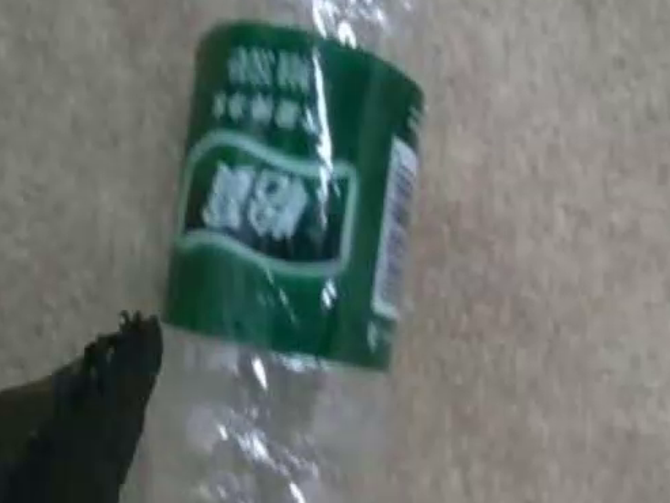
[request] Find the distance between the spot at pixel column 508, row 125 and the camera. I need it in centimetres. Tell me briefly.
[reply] Maybe 25.2 cm.
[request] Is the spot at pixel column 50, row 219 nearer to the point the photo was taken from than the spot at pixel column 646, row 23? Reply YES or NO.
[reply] YES.
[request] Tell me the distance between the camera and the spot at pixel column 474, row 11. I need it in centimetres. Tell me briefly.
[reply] Roughly 25.1 cm.
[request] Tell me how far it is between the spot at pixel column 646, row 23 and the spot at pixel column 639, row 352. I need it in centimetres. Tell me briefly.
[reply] About 10.4 cm.
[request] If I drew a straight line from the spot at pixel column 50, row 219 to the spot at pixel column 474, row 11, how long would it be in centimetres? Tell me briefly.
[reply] Around 15.6 cm, point to point.
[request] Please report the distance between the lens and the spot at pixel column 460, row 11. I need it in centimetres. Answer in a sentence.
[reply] The camera is 24.9 cm from the spot at pixel column 460, row 11.
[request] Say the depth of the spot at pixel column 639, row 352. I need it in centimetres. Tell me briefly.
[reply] Looks like 26.6 cm.
